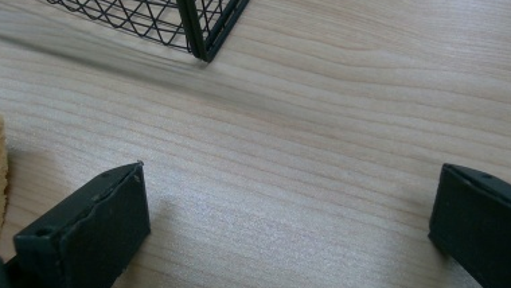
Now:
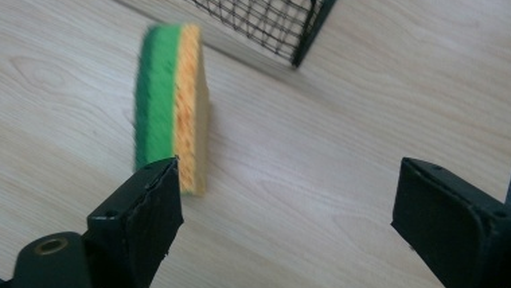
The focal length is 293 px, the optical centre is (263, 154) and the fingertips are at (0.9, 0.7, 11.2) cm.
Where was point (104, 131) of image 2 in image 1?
out of view
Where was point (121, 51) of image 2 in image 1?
out of view
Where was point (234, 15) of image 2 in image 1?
[99, 2]
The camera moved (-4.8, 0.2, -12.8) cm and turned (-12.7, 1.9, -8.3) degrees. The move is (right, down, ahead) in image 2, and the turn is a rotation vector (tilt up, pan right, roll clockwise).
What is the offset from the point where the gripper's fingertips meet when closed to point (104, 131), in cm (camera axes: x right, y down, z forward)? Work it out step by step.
Same point in image 1: out of view, so can't triangulate
Depth ≈ 21.8 cm
Right of the camera = (x - centre x) * depth / focal length = (104 - 263) * 21.8 / 293 = -11.8 cm
Down from the camera = (y - centre y) * depth / focal length = (131 - 154) * 21.8 / 293 = -1.7 cm
From the fingertips = (right, down, depth) - fingertips = (-11.8, -1.7, 21.8) - (0.9, 0.7, 11.2) = (-12.7, -2.4, 10.6) cm
Between the fingers? no
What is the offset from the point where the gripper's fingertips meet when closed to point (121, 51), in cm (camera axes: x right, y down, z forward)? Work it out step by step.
Same point in image 1: out of view, so can't triangulate
Depth ≈ 23.5 cm
Right of the camera = (x - centre x) * depth / focal length = (121 - 263) * 23.5 / 293 = -11.4 cm
Down from the camera = (y - centre y) * depth / focal length = (51 - 154) * 23.5 / 293 = -8.3 cm
From the fingertips = (right, down, depth) - fingertips = (-11.4, -8.3, 23.5) - (0.9, 0.7, 11.2) = (-12.3, -9.0, 12.3) cm
Between the fingers? no
